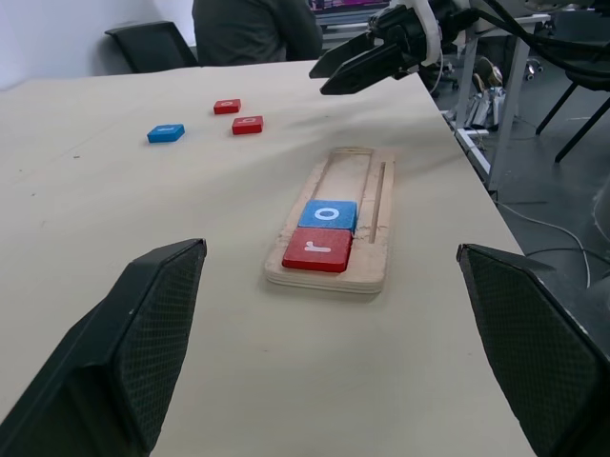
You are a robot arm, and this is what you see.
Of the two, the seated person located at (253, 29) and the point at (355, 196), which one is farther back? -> the seated person located at (253, 29)
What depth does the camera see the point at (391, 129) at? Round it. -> 35 cm
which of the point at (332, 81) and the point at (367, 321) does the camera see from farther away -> the point at (332, 81)
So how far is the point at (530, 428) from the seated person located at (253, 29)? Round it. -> 123 cm
